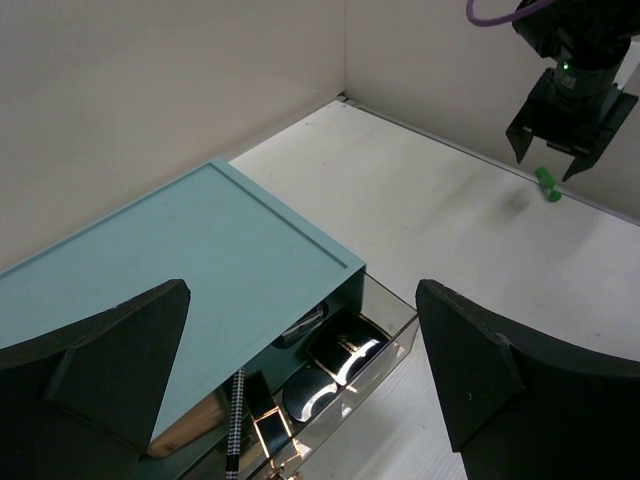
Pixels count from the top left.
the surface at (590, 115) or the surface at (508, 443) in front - the surface at (508, 443)
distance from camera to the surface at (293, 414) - 303mm
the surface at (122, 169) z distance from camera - 612mm
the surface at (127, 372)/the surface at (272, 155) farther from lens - the surface at (272, 155)
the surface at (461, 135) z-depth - 747mm
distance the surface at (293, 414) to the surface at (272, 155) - 527mm
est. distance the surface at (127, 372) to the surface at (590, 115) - 534mm
